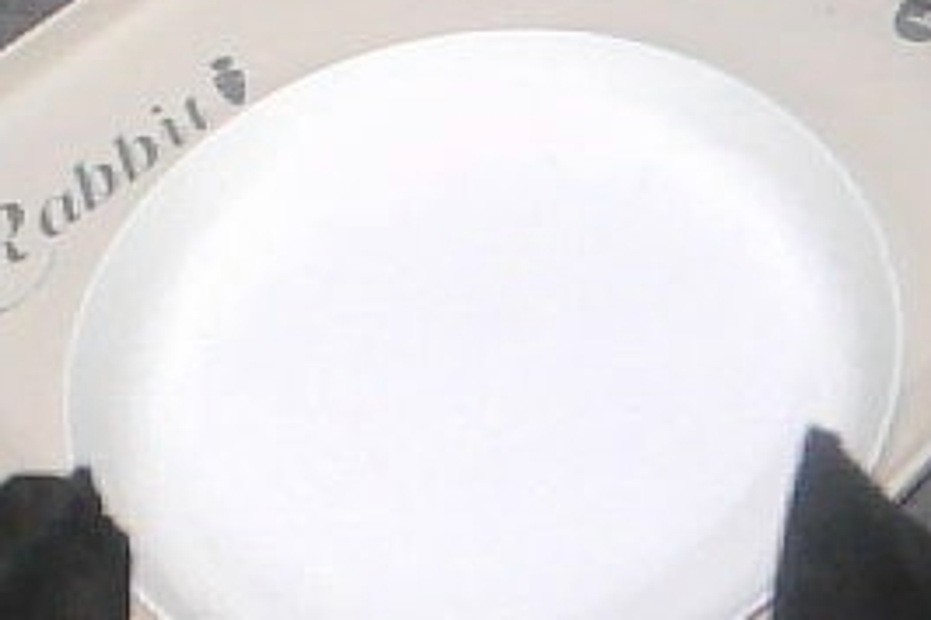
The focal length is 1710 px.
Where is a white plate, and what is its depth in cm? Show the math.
Location: (456, 362)
Edge pixels: (71, 373), (897, 373)
Size in pixels = 897 - 71 = 826 px
Real size ≈ 18.0 cm
Depth = focal length × real size / size in pixels = 1710 × 18.0 / 826 = 37.3 cm
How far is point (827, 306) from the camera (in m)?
0.380
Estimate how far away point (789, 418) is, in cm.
36.7
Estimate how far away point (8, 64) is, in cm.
47.3
